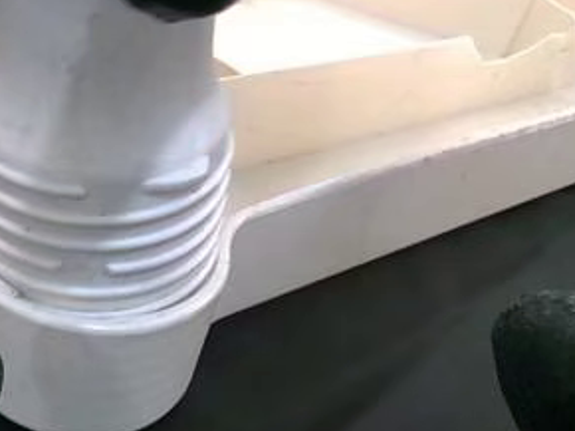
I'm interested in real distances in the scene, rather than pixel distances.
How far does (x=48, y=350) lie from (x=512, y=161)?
182 millimetres

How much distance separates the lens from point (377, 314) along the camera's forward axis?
0.852ft

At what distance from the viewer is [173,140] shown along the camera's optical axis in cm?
14.0

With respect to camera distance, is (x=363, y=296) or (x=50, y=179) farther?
(x=363, y=296)

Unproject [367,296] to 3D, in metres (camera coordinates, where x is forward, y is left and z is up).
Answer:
(0.265, -0.025, -0.026)

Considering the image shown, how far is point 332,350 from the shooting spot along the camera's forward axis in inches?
9.51

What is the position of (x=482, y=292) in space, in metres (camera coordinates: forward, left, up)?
(0.284, -0.066, -0.027)

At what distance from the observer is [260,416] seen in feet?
0.71

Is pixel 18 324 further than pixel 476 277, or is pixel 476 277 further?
pixel 476 277

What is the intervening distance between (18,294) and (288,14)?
11.85 inches

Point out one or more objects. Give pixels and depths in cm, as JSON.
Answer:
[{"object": "socket", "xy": [74, 358], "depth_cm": 16.1}]

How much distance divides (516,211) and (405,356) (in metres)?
0.11

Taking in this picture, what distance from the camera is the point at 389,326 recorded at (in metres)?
0.26

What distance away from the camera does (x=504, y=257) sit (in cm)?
30.7

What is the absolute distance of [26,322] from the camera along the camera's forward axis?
15.6 centimetres

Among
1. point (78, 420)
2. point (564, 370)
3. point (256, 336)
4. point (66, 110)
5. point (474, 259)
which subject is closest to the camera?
point (564, 370)

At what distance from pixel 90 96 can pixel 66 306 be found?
4.8 cm

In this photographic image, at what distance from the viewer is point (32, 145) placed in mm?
134
